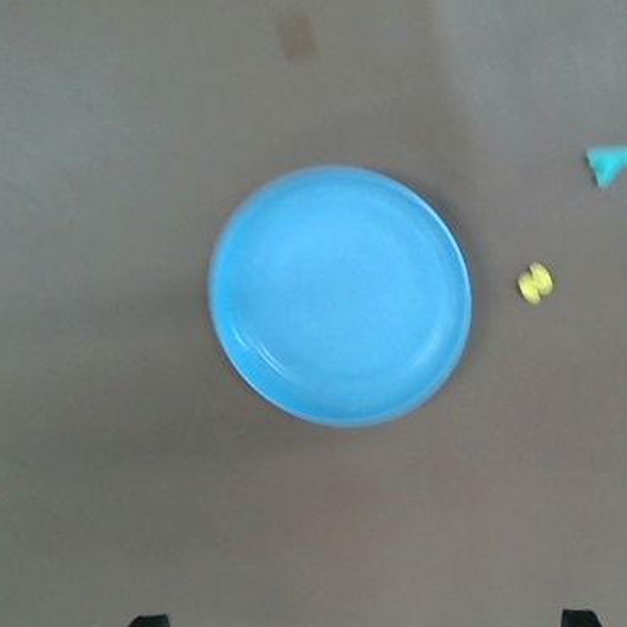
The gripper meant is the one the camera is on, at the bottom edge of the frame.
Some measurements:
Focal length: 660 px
Operator: sideways and vertical correction to aim the gripper at the blue plate at (340, 282)?
Robot: 4.6 cm to the left, then 10.4 cm up
Operator: Tool tip moves 46 cm along its heading. Still short of the blue plate at (340, 282) afterwards?
Robot: no
